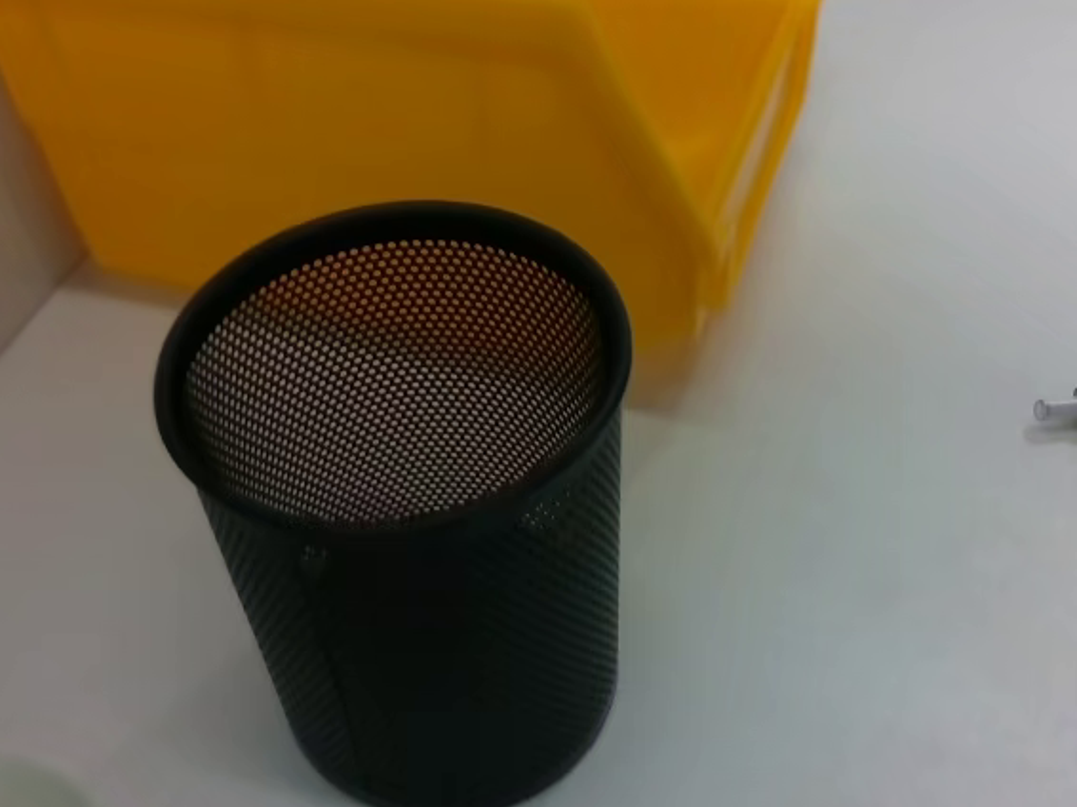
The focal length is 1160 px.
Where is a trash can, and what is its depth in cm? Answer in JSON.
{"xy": [389, 391], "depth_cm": 25.9}
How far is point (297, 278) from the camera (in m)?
0.229
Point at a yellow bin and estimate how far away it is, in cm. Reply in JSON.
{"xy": [208, 115], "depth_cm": 31.1}
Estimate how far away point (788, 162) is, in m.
0.401
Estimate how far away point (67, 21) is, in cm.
30.4
